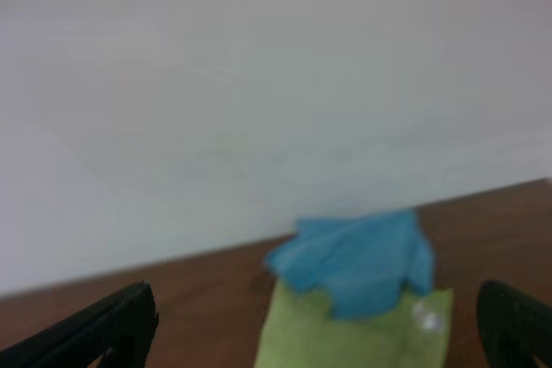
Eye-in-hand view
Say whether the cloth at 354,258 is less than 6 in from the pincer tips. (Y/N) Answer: N
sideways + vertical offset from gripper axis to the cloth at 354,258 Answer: 2.0 in right and 7.3 in down
